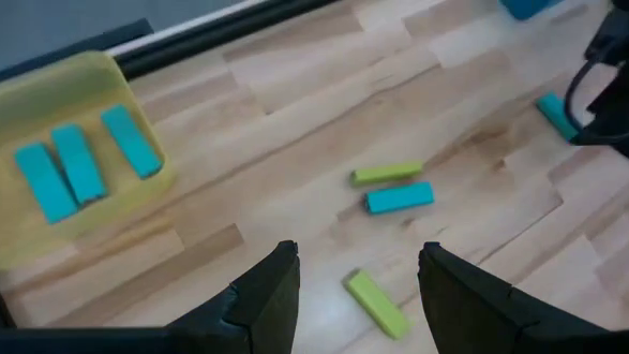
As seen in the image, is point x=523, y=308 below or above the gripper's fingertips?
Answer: below
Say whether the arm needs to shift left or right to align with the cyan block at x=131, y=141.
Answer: left
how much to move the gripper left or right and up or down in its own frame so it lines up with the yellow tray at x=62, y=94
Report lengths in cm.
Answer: 25.4 cm left and 3.6 cm up
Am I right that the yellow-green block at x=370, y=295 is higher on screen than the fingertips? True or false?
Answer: false
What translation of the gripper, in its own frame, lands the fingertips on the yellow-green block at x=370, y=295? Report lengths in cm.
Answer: 3.1 cm right, 15.9 cm down and 20.0 cm forward
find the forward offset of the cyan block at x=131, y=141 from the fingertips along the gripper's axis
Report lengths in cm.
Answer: 23.5 cm
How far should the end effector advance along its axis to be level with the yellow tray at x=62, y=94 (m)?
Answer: 0.229 m
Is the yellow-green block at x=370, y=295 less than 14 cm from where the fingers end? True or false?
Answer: false
